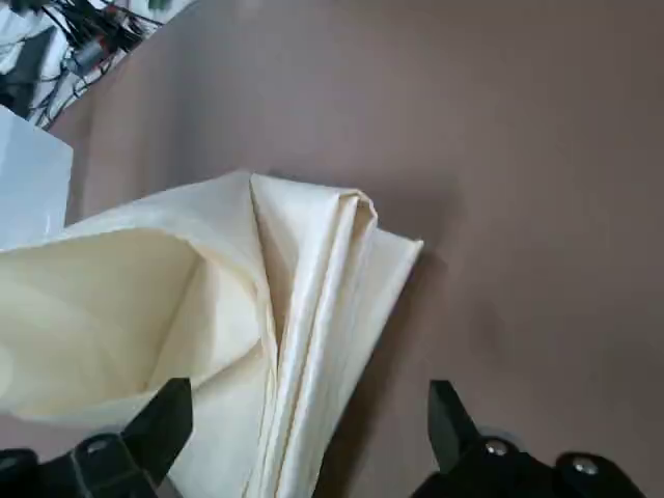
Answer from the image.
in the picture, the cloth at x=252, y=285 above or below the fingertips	above
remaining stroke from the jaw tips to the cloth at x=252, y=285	10.9 cm
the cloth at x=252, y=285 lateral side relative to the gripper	left
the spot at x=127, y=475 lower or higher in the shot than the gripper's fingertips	lower
